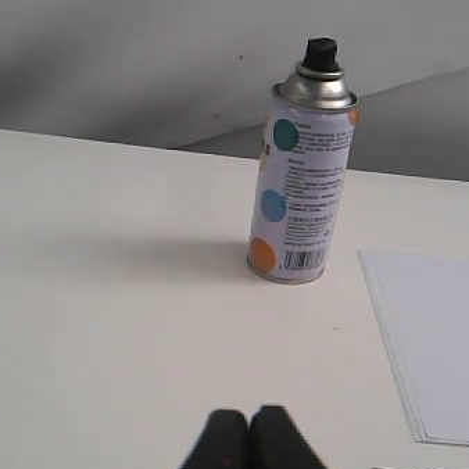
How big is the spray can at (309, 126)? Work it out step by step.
True size ≈ 16.9 cm
Endpoints: (278, 280), (328, 38)
Size in pixels = √((328 − 278)² + (280 − 38)²) = 247 px
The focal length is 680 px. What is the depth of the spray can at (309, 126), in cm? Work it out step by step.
Depth = focal length × true size / size in pixels = 680 × 16.9 / 247 = 46.5 cm
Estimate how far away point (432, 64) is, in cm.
72.2
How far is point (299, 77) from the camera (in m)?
0.446
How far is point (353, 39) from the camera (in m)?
0.708
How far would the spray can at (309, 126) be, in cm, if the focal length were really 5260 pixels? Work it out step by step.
Depth = focal length × true size / size in pixels = 5260 × 16.9 / 247 = 359.9 cm
